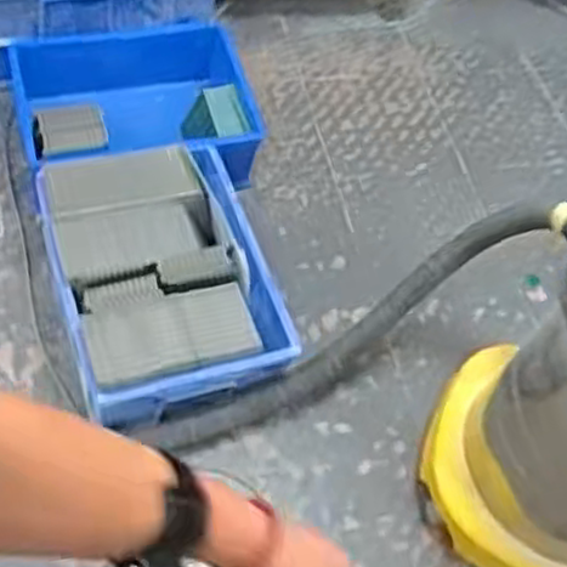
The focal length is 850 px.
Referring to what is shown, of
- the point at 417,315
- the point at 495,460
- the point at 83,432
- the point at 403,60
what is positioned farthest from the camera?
the point at 403,60

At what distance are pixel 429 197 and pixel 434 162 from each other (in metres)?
0.109

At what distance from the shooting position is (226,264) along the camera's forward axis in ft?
4.667

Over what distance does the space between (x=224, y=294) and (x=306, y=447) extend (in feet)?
1.022

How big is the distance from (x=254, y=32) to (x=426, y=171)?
59.4 cm

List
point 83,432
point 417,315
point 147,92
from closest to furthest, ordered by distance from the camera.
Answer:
1. point 83,432
2. point 417,315
3. point 147,92

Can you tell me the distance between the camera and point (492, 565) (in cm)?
144.3

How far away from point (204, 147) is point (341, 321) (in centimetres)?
42.1

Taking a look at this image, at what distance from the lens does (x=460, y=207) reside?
1.854 metres

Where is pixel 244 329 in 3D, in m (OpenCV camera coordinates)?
(-0.066, 0.072, 1.407)

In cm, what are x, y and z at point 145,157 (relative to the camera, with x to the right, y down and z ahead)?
(-25.2, -23.0, 151.8)

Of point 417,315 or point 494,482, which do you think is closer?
point 494,482

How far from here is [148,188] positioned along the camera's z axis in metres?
1.496

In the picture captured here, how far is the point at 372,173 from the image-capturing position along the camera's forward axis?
1.862 meters

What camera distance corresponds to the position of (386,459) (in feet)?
4.951

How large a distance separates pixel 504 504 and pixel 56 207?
2.896 feet

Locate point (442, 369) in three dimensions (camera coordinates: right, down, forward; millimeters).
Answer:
(287, 152, 1638)

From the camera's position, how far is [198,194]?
1.495 m

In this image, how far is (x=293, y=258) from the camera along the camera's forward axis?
1.733m

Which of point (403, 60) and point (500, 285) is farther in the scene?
point (403, 60)

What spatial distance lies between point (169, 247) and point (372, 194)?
538 millimetres

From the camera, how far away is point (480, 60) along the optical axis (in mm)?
2167

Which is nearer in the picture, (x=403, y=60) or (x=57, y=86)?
(x=57, y=86)
